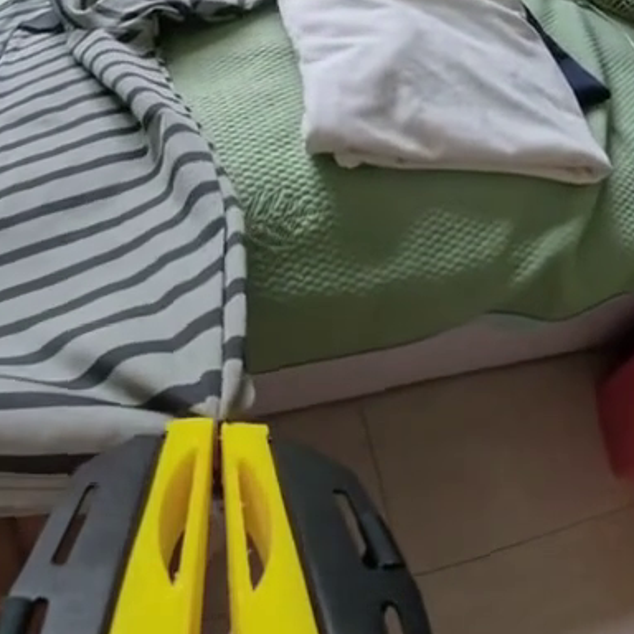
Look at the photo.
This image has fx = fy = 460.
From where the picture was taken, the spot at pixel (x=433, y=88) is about 396mm away.
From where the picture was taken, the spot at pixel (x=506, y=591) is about 699mm away.
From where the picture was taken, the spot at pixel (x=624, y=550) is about 753mm away.
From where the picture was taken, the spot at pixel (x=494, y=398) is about 867mm away.
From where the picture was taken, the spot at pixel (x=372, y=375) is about 747mm away.
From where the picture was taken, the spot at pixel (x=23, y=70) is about 473mm away.
